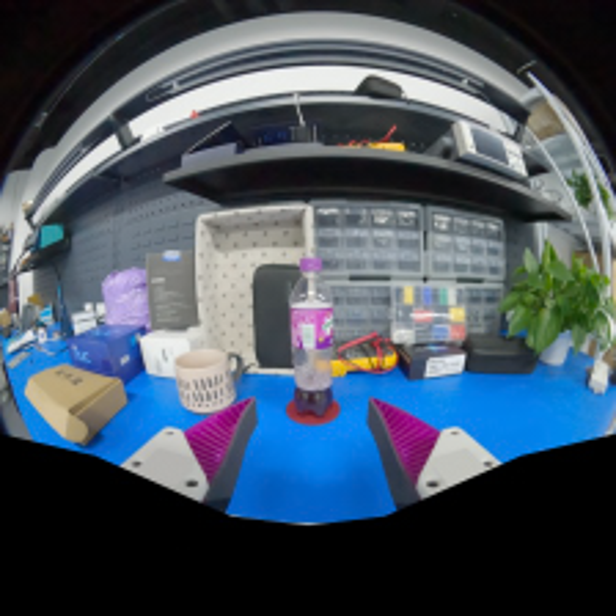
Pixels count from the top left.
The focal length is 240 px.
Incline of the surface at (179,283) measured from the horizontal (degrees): 88
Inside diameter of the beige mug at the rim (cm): 8.7
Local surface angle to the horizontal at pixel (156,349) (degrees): 86
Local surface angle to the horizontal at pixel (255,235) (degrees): 89
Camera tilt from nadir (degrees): 79
